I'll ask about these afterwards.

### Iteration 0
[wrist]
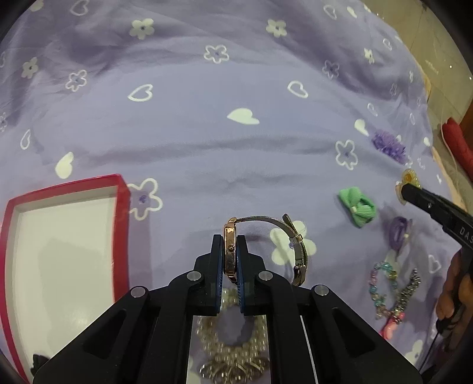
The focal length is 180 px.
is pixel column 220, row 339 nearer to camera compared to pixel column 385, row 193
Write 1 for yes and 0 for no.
1
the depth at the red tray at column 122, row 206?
5.4 inches.
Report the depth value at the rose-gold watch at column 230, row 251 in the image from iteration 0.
4.3 inches.

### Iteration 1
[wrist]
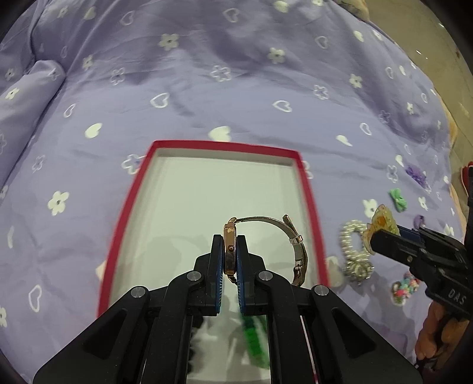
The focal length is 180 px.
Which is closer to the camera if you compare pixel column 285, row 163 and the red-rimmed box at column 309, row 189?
The red-rimmed box at column 309, row 189.

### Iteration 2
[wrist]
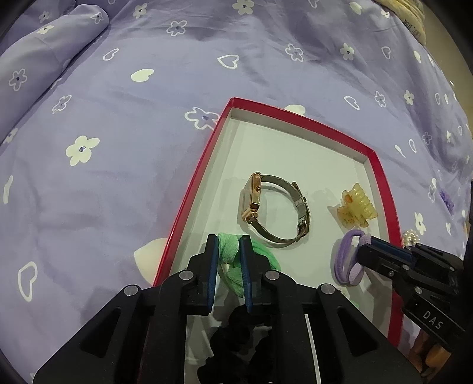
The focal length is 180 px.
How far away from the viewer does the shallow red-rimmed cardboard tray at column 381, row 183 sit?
6.7 inches.
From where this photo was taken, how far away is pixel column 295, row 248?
5.5 inches.
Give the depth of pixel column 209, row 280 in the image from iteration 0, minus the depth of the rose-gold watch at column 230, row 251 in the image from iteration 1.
-1.2 inches.
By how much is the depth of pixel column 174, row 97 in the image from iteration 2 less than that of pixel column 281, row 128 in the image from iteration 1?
4.0 inches.
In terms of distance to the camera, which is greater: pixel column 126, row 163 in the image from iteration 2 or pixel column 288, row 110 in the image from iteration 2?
Pixel column 288, row 110 in the image from iteration 2.
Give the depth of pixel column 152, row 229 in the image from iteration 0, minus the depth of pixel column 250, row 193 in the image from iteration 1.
-3.4 inches.
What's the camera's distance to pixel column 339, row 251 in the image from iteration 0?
5.7 inches.
